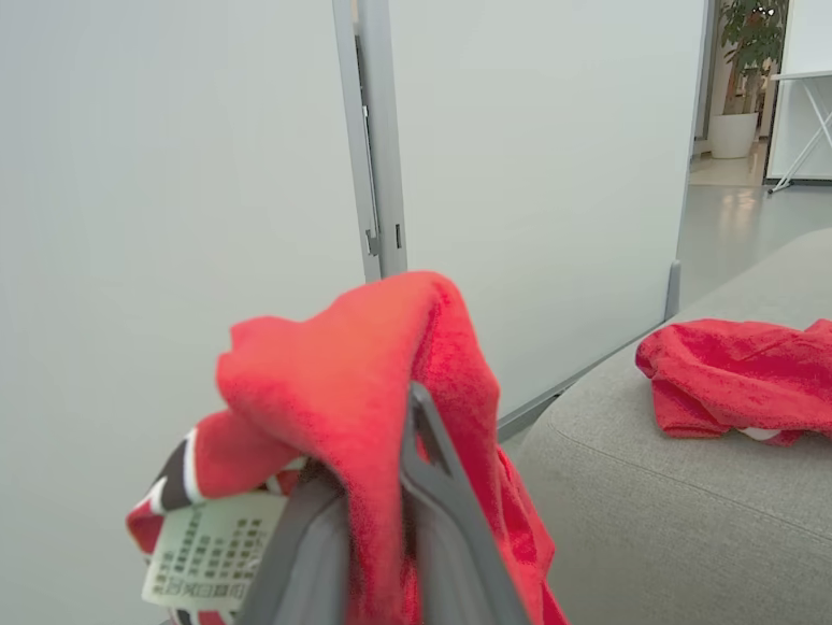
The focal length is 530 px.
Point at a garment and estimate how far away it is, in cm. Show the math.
Location: (755, 378)
Endpoints: (782, 326), (782, 444)
Span in pixels = 444 − 326 = 118 px
Actual span ≈ 10.1 cm
Distance = focal length × actual span / span in pixels = 530 × 10.1 / 118 = 45.4 cm
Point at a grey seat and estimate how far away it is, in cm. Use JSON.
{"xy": [817, 616], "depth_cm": 36.5}
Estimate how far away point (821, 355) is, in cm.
41.7
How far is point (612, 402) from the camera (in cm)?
53.8
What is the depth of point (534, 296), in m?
1.01
